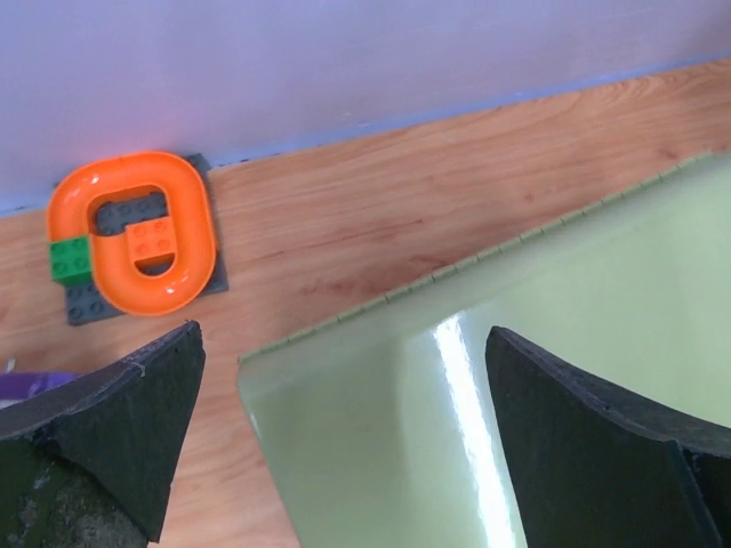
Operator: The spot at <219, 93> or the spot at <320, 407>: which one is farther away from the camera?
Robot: The spot at <219, 93>
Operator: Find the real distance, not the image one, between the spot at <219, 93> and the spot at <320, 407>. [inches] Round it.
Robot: 11 in
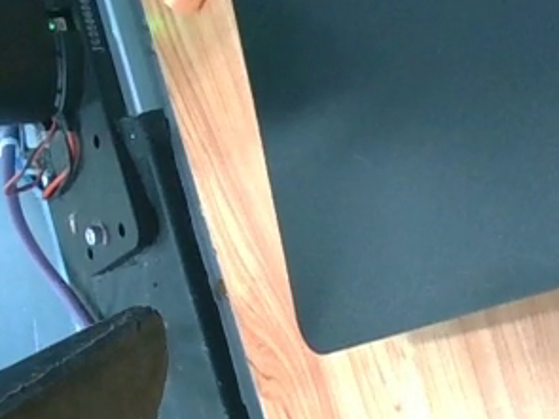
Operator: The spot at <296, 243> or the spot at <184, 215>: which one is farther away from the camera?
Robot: The spot at <184, 215>
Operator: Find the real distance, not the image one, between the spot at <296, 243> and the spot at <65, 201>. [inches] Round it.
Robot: 8 in
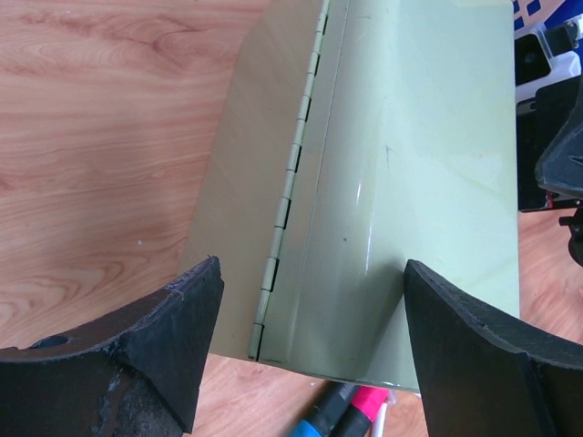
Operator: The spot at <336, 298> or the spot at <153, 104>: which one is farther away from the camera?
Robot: The spot at <153, 104>
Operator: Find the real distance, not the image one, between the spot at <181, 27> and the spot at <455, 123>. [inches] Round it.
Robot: 11 in
